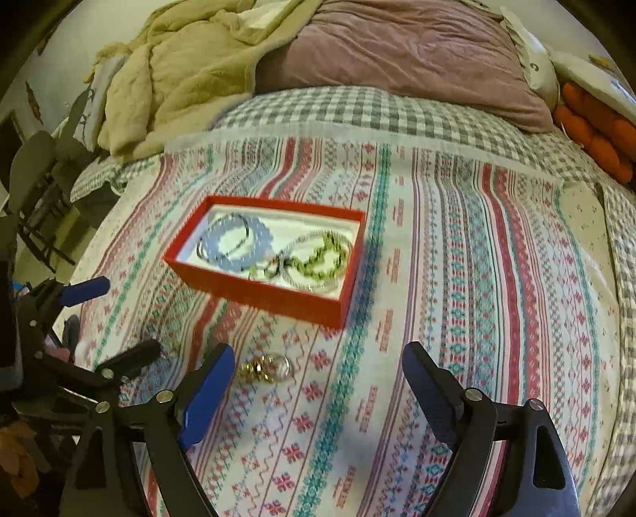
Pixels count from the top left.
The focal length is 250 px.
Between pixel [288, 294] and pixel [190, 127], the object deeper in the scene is pixel [190, 127].
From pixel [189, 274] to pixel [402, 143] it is 32.6 cm.
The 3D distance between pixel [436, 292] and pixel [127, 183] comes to 74.1 cm.
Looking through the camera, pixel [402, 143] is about 30.4 cm away.
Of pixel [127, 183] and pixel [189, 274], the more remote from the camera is pixel [127, 183].
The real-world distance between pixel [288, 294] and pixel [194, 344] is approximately 12.0 cm.
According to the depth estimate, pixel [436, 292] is 21.2 cm from the camera.
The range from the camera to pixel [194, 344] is 21.3 cm.
